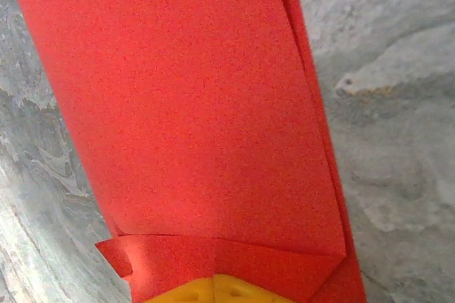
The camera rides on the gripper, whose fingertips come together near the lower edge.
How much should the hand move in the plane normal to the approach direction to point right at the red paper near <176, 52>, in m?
0.009 m left, 0.061 m up.
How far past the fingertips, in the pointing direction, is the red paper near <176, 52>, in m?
0.011 m.
